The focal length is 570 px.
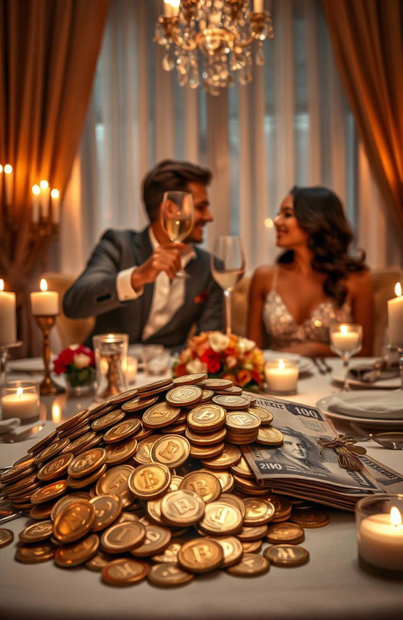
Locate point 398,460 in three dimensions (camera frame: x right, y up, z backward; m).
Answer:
(0.31, -0.24, -0.90)

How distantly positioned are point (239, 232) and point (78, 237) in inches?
45.1

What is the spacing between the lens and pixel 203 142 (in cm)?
407

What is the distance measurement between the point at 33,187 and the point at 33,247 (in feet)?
1.50

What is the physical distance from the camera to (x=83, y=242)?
160 inches

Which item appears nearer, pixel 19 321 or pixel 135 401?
pixel 135 401

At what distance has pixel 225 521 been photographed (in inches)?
24.8

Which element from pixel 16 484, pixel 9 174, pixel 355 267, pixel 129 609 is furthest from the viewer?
pixel 9 174

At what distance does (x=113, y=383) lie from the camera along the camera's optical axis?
1.40 meters

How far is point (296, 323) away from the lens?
305cm

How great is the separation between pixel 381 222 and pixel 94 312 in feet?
8.28

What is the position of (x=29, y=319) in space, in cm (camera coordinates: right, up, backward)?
(-117, -6, -389)

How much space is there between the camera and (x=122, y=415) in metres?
0.79

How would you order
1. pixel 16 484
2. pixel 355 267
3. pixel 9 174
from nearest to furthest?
pixel 16 484 → pixel 355 267 → pixel 9 174

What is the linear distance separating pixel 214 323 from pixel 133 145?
1872mm

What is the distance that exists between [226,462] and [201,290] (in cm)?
216

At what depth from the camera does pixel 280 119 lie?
4.02 m

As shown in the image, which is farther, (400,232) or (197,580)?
(400,232)

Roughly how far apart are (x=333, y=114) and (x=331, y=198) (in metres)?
1.27

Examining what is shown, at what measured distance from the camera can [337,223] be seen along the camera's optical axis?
3031 mm

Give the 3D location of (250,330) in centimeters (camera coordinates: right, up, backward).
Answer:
(27, -11, -315)

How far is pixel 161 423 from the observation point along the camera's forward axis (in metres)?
0.74

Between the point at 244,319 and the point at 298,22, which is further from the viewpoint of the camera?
the point at 298,22
